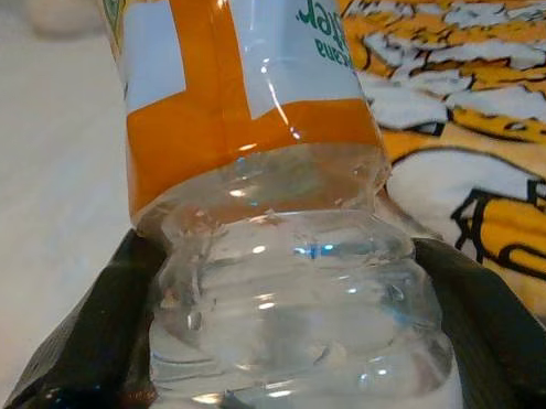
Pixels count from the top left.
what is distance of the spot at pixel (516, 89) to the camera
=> around 21.5 in
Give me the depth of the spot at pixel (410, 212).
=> around 13.7 in
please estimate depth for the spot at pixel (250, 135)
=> around 2.8 in
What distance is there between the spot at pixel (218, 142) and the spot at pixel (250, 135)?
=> around 0.2 in
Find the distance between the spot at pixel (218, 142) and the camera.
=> around 2.8 in
